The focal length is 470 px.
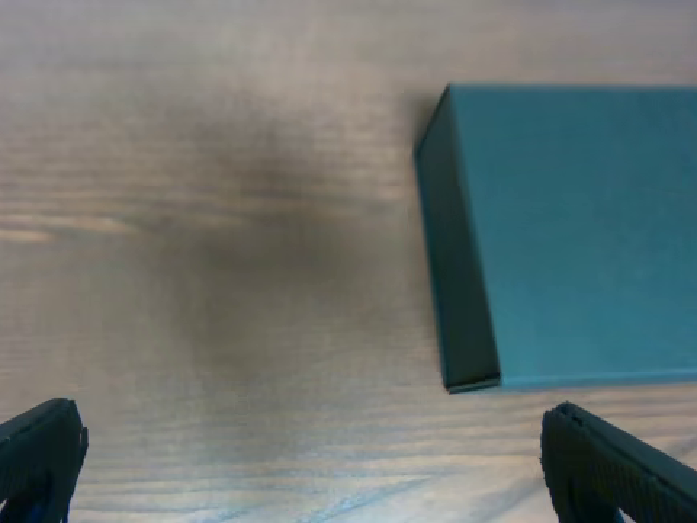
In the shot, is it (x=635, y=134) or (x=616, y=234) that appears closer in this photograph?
(x=616, y=234)

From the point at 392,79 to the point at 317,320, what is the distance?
21.1 cm

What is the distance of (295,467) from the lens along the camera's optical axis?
0.283 m

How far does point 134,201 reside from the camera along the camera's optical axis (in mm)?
323

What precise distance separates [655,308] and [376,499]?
7.41 inches

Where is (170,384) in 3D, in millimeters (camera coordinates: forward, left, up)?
(287, 112, -77)

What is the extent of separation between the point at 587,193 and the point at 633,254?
0.041m

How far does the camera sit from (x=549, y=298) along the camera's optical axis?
0.252 metres

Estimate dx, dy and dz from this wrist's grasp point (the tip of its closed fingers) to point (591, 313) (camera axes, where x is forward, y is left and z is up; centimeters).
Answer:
(15.8, -13.3, 0.7)

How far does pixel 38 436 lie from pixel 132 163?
29.4cm

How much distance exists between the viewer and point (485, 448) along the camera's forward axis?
30.3 cm

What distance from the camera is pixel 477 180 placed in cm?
27.0

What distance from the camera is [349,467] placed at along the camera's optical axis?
0.287 metres

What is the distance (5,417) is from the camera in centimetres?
26.6

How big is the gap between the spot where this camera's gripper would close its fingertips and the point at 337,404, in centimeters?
21.1

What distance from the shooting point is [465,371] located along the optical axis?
279 mm

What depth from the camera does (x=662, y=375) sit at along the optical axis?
0.816 feet

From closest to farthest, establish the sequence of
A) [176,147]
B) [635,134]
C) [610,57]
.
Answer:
[635,134] → [176,147] → [610,57]

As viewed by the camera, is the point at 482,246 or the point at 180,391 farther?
the point at 180,391

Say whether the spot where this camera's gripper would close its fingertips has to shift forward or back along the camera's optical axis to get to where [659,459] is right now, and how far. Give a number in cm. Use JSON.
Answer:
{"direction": "back", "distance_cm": 2.1}

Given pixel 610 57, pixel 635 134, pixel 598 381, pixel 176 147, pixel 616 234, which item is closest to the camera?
pixel 598 381

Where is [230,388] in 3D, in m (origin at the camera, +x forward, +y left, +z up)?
(0.292, 0.075, -0.080)

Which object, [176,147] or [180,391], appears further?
[176,147]

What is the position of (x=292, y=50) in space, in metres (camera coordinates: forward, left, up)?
(0.386, 0.047, 0.174)

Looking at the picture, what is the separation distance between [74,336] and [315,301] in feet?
0.514

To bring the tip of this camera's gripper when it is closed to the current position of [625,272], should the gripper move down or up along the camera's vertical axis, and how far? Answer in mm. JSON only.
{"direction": "up", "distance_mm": 28}

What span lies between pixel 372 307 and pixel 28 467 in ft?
0.846
